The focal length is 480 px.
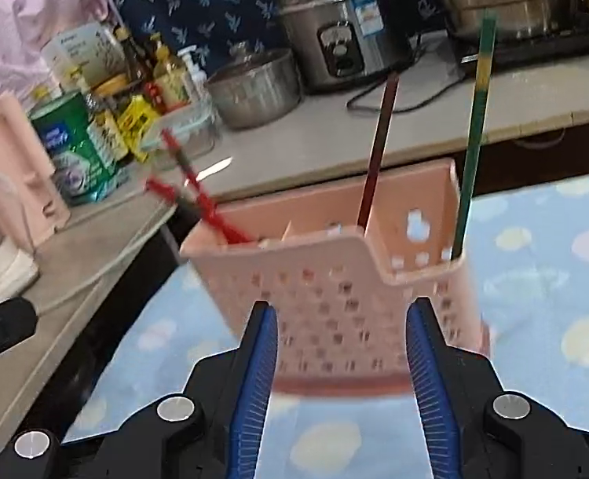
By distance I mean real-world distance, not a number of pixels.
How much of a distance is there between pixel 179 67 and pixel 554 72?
0.817 metres

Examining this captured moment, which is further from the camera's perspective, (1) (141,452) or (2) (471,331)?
(2) (471,331)

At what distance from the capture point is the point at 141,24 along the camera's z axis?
3.997ft

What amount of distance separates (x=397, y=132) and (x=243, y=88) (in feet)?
1.146

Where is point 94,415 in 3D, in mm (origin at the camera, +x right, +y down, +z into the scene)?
(-204, 180, 442)

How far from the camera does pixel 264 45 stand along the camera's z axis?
3.971 ft

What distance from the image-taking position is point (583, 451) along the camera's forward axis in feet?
0.220

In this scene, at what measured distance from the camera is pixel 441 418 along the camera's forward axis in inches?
3.22

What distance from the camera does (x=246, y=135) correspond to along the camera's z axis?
0.900 m

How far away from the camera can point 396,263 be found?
0.351m

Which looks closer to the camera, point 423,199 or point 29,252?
point 423,199

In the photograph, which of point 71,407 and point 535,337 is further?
point 71,407

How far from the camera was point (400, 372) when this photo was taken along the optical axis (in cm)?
33.3

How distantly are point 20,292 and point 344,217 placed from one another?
502 millimetres

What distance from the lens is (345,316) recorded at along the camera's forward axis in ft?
1.028

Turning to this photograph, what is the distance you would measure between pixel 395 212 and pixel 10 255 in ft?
1.910

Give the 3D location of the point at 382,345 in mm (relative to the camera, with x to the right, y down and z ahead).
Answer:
(58, 72, 321)

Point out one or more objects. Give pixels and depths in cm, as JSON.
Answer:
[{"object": "holder", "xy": [338, 290], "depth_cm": 30.1}]
